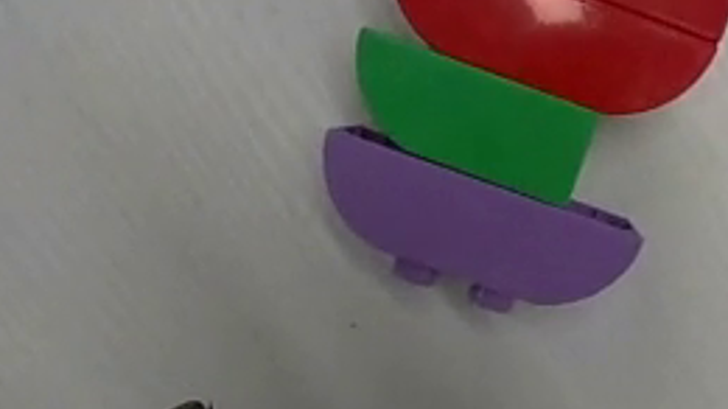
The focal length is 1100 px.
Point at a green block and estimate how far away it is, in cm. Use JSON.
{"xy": [457, 116], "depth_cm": 20.6}
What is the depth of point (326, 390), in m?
0.249
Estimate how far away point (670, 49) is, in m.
0.202
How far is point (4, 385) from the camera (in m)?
0.251
